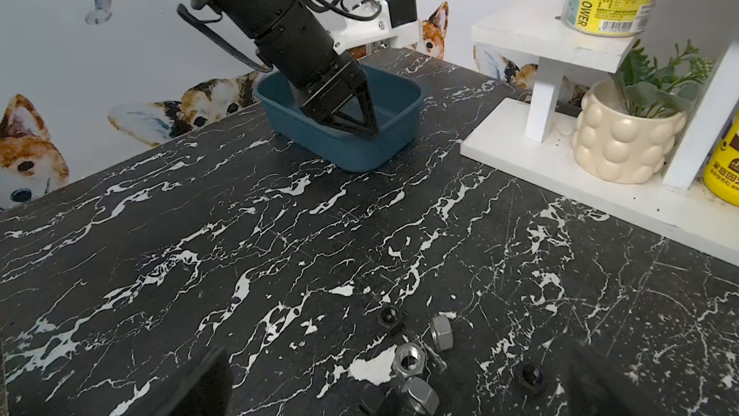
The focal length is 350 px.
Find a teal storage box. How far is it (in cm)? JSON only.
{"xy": [357, 154], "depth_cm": 45.0}
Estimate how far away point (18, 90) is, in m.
0.463
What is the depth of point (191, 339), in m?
0.307
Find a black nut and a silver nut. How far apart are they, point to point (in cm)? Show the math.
Black nut: at (378, 400), depth: about 24.5 cm
Silver nut: at (418, 391), depth: about 24.8 cm
Gap across the image: about 2.7 cm
Depth gap = 24.8 - 24.5 = 0.3 cm
Distance = sqrt(gap across the image^2 + depth gap^2) = sqrt(2.7^2 + 0.3^2) = 2.7 cm
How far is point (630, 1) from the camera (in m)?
0.328
